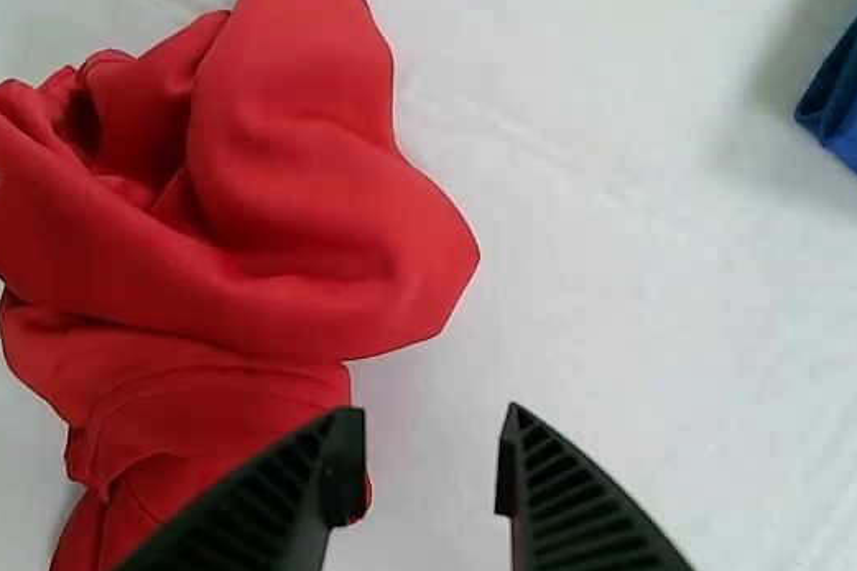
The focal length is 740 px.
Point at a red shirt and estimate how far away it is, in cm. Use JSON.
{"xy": [222, 246], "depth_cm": 20.6}
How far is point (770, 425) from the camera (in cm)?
23.4
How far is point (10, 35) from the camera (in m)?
0.268
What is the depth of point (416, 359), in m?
0.252
